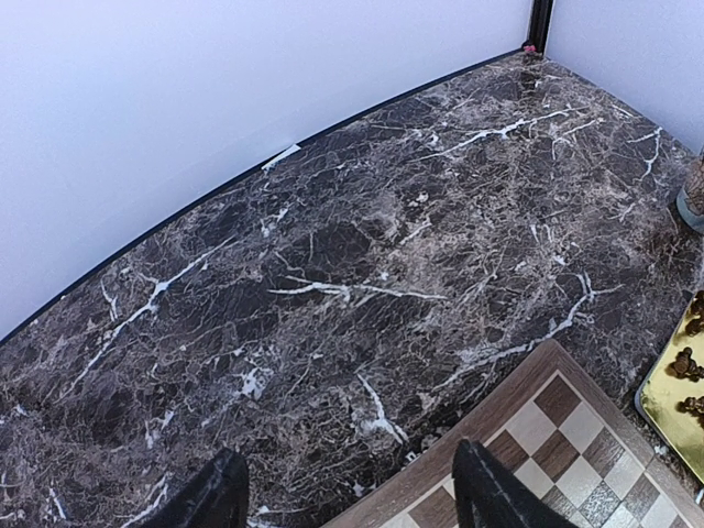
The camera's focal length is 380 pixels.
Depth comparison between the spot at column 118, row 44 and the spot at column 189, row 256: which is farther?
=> the spot at column 189, row 256
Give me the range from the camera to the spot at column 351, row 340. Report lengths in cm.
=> 33.0 cm
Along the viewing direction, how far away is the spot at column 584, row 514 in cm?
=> 19.4 cm
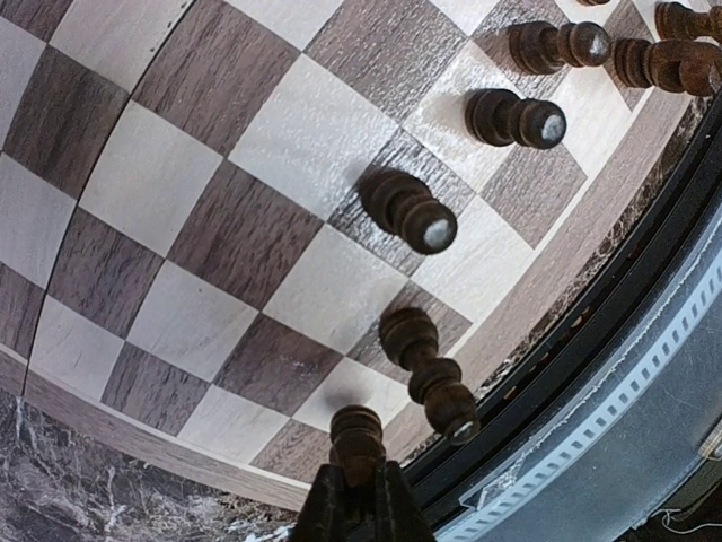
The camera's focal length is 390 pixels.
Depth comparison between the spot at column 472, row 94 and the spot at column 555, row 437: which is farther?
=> the spot at column 555, row 437
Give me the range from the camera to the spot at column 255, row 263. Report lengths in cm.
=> 9.8 cm
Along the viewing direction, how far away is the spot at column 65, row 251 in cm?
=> 8.5 cm
